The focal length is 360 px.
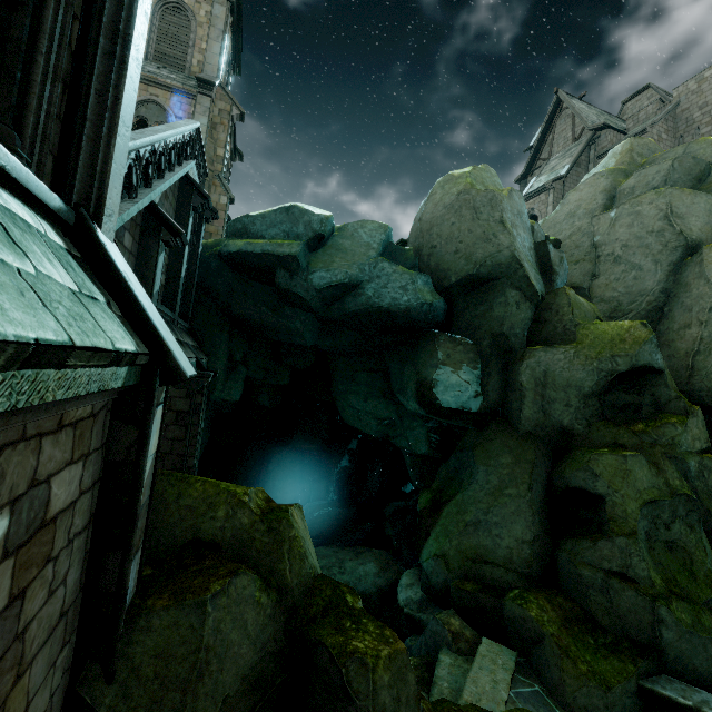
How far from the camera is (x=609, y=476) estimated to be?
9.55m

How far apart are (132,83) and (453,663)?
1203 cm

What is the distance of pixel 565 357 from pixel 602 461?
3301 millimetres

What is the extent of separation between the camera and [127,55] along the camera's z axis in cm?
360

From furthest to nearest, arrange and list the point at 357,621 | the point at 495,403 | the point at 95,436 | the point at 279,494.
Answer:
the point at 279,494 → the point at 495,403 → the point at 357,621 → the point at 95,436

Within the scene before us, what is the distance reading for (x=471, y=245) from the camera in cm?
1209

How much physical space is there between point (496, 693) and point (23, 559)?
30.3 ft

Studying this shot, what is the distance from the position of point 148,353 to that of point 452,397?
1062cm

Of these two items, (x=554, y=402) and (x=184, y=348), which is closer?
(x=184, y=348)

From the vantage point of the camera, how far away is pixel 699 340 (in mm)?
11578

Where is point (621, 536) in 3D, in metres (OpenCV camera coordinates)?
(6.51, 4.44, 8.73)

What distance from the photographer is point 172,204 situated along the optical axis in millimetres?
10680

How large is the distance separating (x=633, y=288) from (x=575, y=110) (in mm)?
23926

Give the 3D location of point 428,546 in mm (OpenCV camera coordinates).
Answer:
(2435, 6377, 11898)

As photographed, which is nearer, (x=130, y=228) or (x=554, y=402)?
(x=130, y=228)

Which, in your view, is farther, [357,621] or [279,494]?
[279,494]

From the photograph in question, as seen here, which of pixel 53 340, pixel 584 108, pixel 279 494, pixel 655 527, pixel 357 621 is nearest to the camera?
pixel 53 340

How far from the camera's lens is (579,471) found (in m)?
9.94

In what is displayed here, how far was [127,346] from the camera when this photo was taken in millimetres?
2844

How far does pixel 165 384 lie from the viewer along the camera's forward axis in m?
3.83

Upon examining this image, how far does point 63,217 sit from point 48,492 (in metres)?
2.27

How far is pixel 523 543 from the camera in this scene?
1030cm

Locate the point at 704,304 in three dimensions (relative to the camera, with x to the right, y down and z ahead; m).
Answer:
(11.28, -1.67, 11.52)
